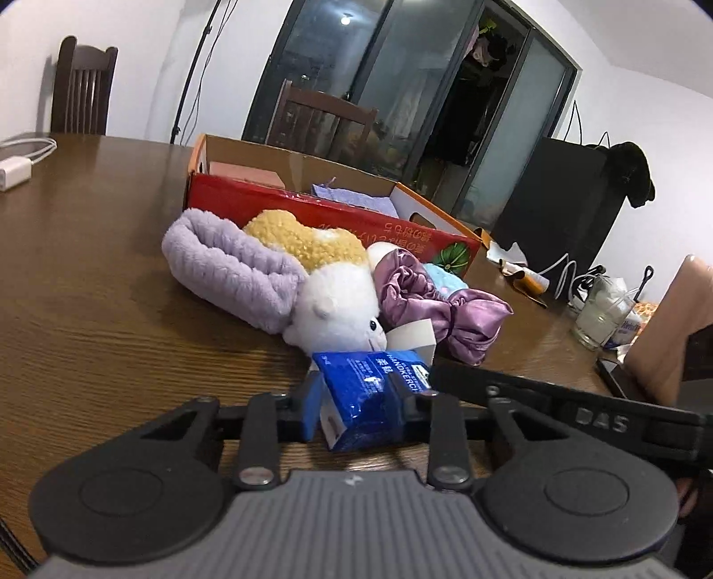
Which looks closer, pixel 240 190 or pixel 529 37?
pixel 240 190

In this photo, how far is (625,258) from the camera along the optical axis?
1.953 m

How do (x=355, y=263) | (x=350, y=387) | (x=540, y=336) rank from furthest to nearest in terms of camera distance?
(x=540, y=336) → (x=355, y=263) → (x=350, y=387)

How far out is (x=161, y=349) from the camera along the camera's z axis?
0.548 feet

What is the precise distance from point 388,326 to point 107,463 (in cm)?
20.4

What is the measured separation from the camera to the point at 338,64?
5.635 ft

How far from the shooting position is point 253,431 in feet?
0.259

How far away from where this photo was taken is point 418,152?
217.3cm

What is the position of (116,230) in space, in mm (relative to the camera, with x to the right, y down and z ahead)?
(-217, -61, 242)

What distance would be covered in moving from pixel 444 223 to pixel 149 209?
0.368 meters

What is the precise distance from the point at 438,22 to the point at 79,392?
2.556 metres

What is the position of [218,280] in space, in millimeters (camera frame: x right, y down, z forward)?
(-79, -10, 182)

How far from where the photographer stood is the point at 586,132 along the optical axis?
225.2cm

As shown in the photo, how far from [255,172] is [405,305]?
12.27 inches

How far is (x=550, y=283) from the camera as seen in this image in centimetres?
59.1

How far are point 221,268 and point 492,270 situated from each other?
1.684 feet

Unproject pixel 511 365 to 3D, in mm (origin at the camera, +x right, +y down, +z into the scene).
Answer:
(156, 68, 303)

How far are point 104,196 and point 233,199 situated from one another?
194mm

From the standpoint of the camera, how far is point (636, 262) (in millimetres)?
1856

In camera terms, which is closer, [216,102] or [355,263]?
[355,263]

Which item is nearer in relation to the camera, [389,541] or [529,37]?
[389,541]

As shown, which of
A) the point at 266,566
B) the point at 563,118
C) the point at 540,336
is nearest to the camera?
the point at 266,566

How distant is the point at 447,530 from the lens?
0.042 m
